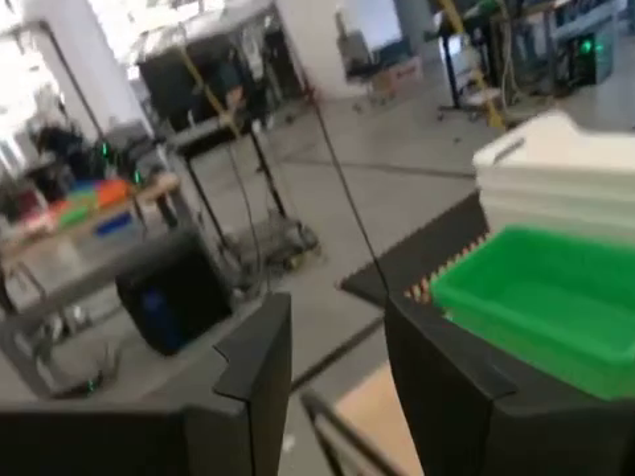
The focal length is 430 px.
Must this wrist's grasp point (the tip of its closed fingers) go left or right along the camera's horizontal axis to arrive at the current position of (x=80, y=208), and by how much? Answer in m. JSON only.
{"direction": "left", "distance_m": 1.397}

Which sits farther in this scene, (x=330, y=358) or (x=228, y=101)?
(x=228, y=101)

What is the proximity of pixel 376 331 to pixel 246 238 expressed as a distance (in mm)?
1439

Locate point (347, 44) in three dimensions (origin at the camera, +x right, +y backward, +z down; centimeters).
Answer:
(38.9, -575.0, -258.7)

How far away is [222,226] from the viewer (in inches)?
136.43

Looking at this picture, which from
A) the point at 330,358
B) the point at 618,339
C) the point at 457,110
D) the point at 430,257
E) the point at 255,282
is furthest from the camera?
the point at 457,110

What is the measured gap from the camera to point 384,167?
4002 mm

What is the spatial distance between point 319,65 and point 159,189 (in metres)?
4.26

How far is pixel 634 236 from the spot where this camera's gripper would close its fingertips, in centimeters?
32.8

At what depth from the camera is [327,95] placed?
612.0 cm

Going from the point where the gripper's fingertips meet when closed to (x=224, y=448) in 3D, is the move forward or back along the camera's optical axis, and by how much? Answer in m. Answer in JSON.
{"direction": "back", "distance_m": 0.060}

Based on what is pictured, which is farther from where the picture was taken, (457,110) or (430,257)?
(457,110)

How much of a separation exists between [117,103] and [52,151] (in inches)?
25.01

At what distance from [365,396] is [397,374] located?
0.30 meters

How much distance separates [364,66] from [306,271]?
409.9 centimetres

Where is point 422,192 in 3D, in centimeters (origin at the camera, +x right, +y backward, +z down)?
(78.7, -327.3, -34.3)

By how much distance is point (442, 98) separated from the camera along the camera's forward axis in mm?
5196

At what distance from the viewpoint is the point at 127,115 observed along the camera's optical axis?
3.48 meters

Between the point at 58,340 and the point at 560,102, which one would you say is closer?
the point at 58,340

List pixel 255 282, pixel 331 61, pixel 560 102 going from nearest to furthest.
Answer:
pixel 255 282
pixel 560 102
pixel 331 61

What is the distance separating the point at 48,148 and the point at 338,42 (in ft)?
13.04

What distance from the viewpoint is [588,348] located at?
0.869ft

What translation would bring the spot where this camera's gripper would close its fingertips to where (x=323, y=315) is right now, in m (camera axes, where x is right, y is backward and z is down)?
(0.023, -2.155, 0.389)

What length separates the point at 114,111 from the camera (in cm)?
343.1

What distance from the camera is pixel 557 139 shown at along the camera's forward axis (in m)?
0.45

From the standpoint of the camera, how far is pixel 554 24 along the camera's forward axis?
3.95 metres

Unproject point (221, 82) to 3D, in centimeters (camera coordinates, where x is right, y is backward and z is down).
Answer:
(-59.1, -260.5, -95.3)
